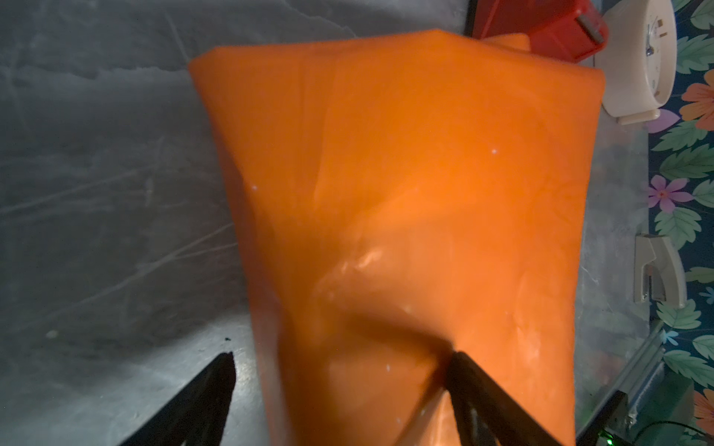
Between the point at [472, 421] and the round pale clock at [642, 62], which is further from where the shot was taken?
The round pale clock at [642, 62].
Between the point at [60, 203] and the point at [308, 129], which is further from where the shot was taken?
The point at [60, 203].
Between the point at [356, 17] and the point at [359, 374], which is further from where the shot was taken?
The point at [356, 17].
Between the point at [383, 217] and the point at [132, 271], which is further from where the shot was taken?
The point at [132, 271].
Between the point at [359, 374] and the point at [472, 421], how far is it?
4.1 cm.
